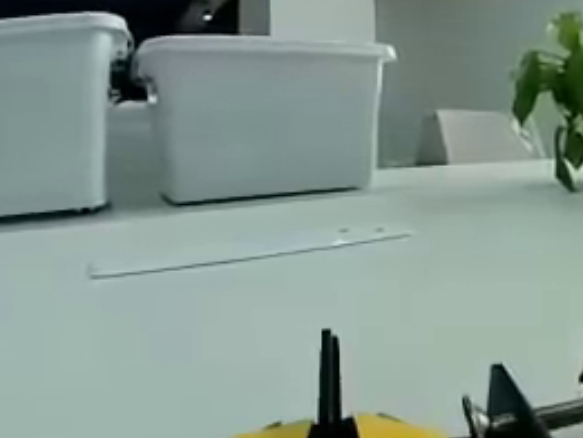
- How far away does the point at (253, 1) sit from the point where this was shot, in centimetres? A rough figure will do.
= 308
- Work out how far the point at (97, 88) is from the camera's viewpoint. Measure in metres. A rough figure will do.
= 0.60
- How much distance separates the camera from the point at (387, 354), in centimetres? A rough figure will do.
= 22
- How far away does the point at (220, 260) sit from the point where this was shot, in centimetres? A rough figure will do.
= 39
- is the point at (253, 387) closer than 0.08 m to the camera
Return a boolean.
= False
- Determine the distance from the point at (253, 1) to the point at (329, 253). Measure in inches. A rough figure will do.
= 123
